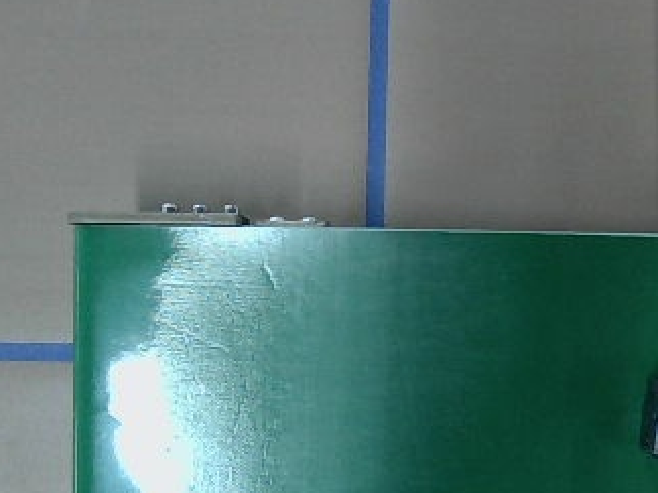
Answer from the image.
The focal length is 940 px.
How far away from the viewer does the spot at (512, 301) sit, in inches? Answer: 16.5 inches.
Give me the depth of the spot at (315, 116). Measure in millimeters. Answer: 509 millimeters.
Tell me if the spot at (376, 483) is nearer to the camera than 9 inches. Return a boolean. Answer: False
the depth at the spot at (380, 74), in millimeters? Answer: 507 millimeters.
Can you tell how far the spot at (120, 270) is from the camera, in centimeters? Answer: 43.9 centimeters.
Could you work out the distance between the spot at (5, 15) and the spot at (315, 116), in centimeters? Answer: 17.4 centimeters.
